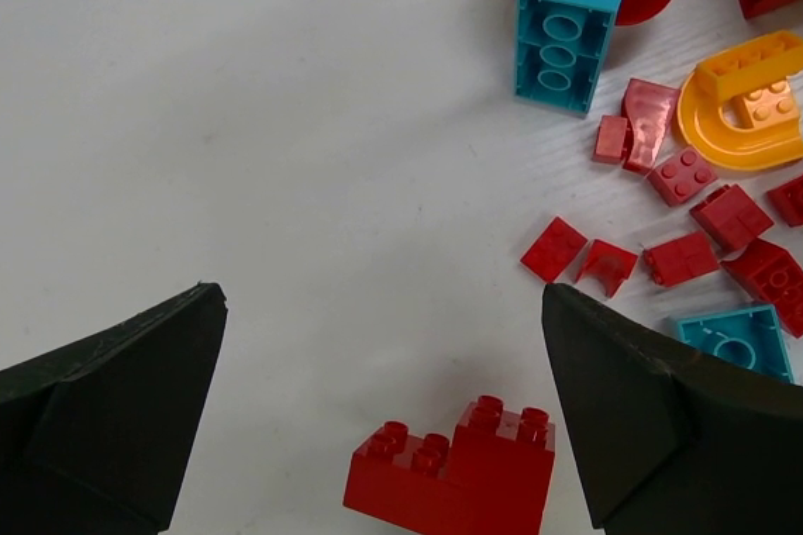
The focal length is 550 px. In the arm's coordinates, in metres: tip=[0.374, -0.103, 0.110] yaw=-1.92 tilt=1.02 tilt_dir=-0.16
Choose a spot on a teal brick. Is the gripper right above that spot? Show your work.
Teal brick: pixel (565, 31)
Going straight down, the gripper lands at: (449, 294)
Error right in the picture: about 0.051 m
Error up in the picture: about 0.088 m
Picture right, in the arm's axes = (cos(yaw), sin(yaw)) = (cos(-1.92), sin(-1.92)) = (-0.342, -0.940)
Picture up, in the arm's axes = (-sin(yaw), cos(yaw)) = (0.940, -0.342)
Move = error right * picture right + error up * picture up = 0.051 * (-0.342, -0.940) + 0.088 * (0.940, -0.342) = (0.065, -0.078) m
New position = tip + move = (0.374, -0.103) + (0.065, -0.078) = (0.439, -0.181) m
Distance to move = sqrt(0.065^2 + (-0.078)^2) = 0.102 m
Lined up (within 0.02 m)? 0.102 >= 0.02, so no
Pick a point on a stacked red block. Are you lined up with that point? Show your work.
Stacked red block: pixel (455, 475)
Going straight down, the gripper lands at: (449, 294)
Error right in the picture: about 0.013 m
Error up in the picture: about -0.057 m
Picture right, in the arm's axes = (cos(yaw), sin(yaw)) = (cos(-1.92), sin(-1.92)) = (-0.342, -0.940)
Picture up, in the arm's axes = (-sin(yaw), cos(yaw)) = (0.940, -0.342)
Move = error right * picture right + error up * picture up = 0.013 * (-0.342, -0.940) + (-0.057) * (0.940, -0.342) = (-0.058, 0.007) m
New position = tip + move = (0.374, -0.103) + (-0.058, 0.007) = (0.316, -0.096) m
Distance to move = sqrt((-0.058)^2 + 0.007^2) = 0.058 m
Lined up (within 0.02 m)? 0.058 >= 0.02, so no
